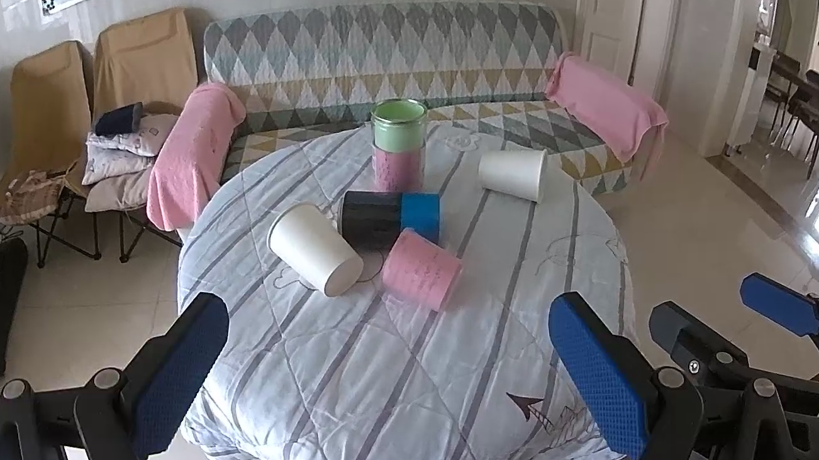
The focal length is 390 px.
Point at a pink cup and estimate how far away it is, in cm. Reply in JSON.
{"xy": [420, 270], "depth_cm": 34.6}
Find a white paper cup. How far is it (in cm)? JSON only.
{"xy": [305, 239], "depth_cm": 37.7}
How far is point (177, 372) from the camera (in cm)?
7.9
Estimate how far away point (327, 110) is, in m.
1.486
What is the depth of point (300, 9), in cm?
143.8
